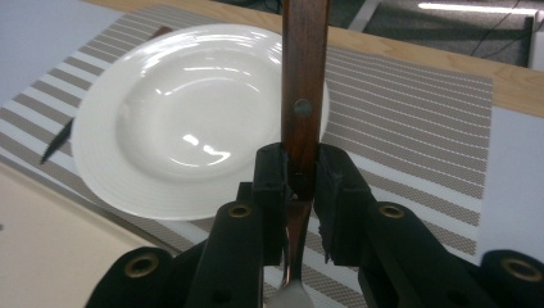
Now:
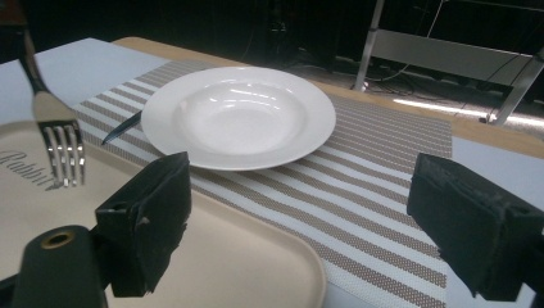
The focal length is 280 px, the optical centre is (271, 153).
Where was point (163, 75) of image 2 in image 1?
[115, 40]
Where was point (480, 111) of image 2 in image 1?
[527, 6]
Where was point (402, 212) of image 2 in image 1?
hidden
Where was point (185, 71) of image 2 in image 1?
[141, 29]
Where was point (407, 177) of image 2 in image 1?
[425, 185]
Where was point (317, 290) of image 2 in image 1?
out of view
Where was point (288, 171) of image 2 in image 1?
hidden
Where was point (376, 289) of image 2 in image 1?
out of view
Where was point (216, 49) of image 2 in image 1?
out of view
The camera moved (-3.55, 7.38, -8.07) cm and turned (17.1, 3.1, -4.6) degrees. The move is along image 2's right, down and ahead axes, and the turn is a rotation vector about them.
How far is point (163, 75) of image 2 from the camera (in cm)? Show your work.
In image 1: (115, 40)
Lens distortion: small
Corrected for the turn = (115, 40) rotated by (-17.1, -3.1, 4.6) degrees = (113, 115)
Shift in x = 113 - 163 = -50 px
Pixels from centre = 113 - 271 = -158 px
Depth = (focal length × move right - pixels from centre × move ahead) / shift = (280 × (-3.55) - (-158) × (-8.07)) / (-50) = (-994 - 1275.06) / (-50) = -2269.06 / (-50) = 45.4 cm
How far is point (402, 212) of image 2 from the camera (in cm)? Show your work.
In image 1: hidden, so can't triangulate
Depth ≈ 25.3 cm
